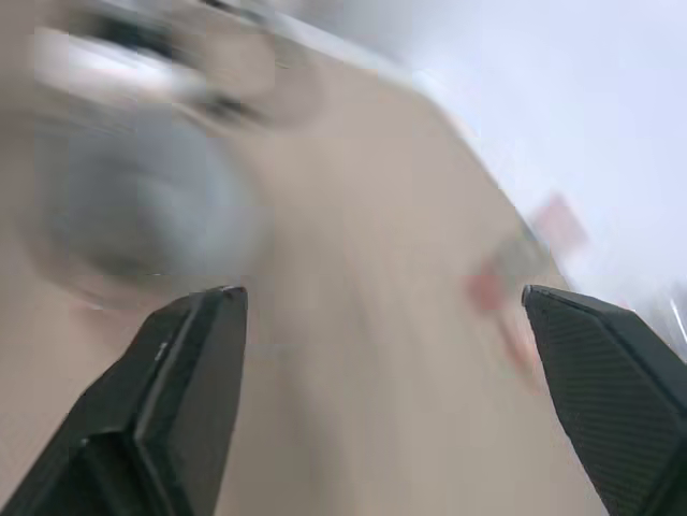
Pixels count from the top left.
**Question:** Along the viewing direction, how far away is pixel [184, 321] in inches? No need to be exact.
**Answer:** 3 in

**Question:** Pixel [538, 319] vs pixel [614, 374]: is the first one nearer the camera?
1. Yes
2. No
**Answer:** 2

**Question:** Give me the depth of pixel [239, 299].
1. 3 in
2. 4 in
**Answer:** 2

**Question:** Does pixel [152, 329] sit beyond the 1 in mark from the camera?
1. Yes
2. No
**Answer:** 1

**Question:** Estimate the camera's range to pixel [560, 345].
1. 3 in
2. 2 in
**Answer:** 1

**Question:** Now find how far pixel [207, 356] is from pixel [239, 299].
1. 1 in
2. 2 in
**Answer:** 1

